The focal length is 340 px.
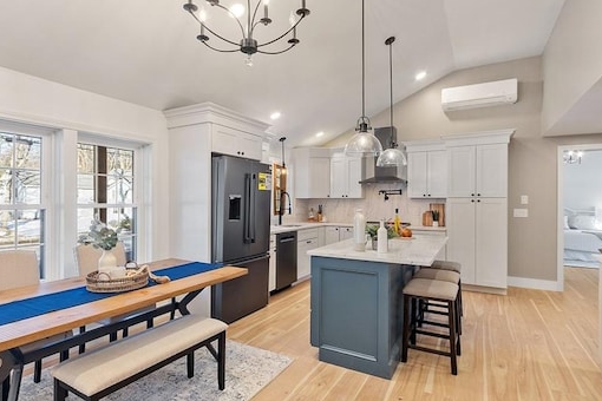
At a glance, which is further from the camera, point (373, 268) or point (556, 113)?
point (556, 113)

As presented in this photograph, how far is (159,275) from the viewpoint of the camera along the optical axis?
2.56 metres

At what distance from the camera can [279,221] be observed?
6.00m

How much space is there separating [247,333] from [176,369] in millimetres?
891

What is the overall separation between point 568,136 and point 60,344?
636 cm

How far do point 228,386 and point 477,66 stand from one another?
5802 mm

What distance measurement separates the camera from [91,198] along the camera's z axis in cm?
325

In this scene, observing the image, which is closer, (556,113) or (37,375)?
(37,375)

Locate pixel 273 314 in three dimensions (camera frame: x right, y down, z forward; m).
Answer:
(-0.33, 1.35, 4.02)

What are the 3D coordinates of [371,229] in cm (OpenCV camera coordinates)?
(62, 26, 304)

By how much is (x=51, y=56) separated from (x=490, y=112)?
5.76 meters

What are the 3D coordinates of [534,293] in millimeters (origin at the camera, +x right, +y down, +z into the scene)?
(3356, 1333, 5031)

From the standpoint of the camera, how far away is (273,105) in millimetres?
4601

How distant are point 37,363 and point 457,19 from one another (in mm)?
5402

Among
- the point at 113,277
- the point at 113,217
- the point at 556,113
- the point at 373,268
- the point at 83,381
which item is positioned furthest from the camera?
the point at 556,113

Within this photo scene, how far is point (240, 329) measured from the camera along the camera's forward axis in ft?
11.6

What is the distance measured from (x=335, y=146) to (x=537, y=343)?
4.30 meters

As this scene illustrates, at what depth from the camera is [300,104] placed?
4.89 metres

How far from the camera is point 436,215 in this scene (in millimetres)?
5648

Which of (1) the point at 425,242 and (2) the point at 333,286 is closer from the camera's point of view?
(2) the point at 333,286

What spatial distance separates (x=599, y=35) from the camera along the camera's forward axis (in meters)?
2.75

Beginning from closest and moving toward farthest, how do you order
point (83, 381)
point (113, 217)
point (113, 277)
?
point (83, 381)
point (113, 277)
point (113, 217)

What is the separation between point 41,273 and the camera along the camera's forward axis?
2.92 metres
